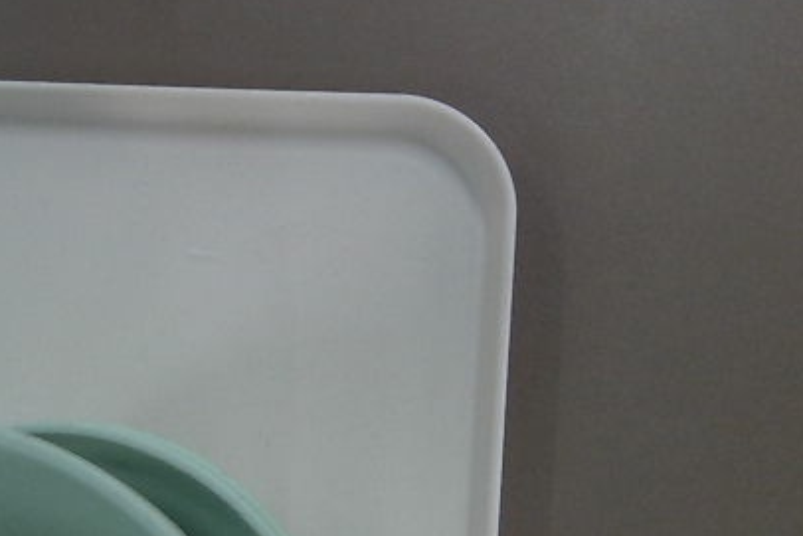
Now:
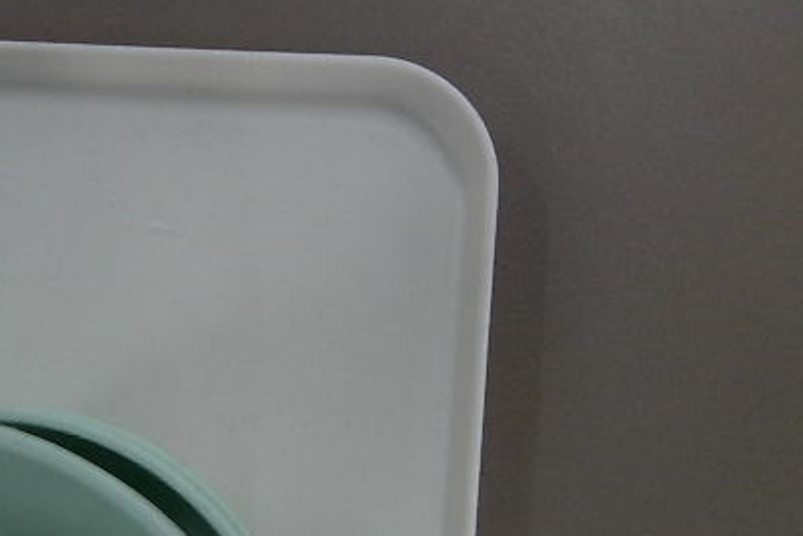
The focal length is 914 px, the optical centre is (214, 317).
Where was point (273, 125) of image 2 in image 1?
[304, 158]
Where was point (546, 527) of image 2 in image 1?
[565, 534]
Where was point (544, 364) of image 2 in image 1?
[562, 381]
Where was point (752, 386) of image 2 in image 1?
[759, 401]
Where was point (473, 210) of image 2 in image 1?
[493, 237]
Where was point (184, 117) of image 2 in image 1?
[221, 151]
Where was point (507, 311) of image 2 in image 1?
[526, 331]
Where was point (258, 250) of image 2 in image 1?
[290, 274]
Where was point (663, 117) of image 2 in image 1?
[672, 148]
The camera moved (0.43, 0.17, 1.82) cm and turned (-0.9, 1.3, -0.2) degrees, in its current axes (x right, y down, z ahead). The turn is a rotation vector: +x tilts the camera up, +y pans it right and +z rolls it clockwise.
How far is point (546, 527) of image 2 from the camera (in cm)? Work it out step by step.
Match in image 1: (565, 534)
Lens distortion: small
Corrected for the turn = (565, 534) rotated by (0.9, -1.3, 0.2) degrees = (539, 518)
Shift in y = 518 - 527 = -9 px, too small to triangulate
Estimated depth ≈ 24.6 cm
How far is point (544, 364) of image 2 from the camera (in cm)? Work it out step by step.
Match in image 1: (562, 381)
Lens distortion: small
Corrected for the turn = (562, 381) rotated by (0.9, -1.3, 0.2) degrees = (538, 367)
Shift in x = 538 - 544 = -6 px, too small to triangulate
Estimated depth ≈ 24.9 cm
